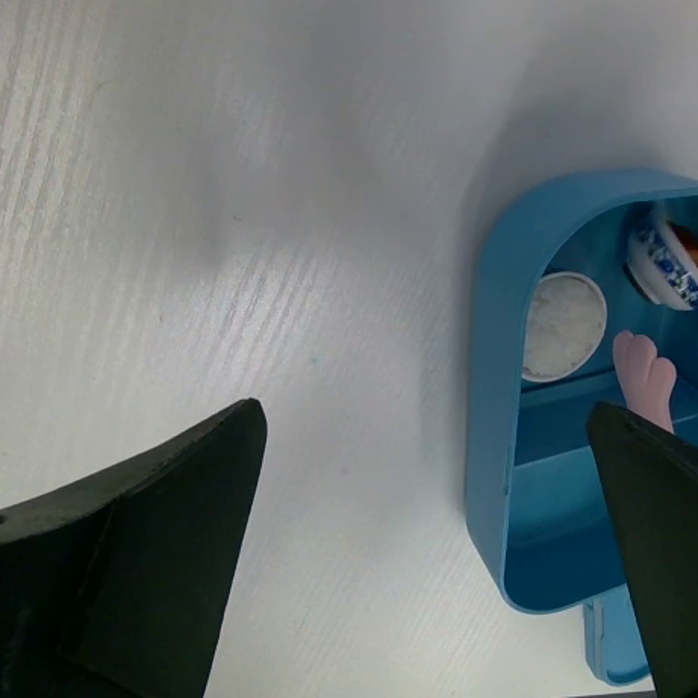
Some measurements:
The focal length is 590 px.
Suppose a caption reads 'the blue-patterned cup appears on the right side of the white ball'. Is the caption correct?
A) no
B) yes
B
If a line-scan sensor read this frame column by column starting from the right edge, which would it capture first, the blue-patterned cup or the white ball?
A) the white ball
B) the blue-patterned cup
B
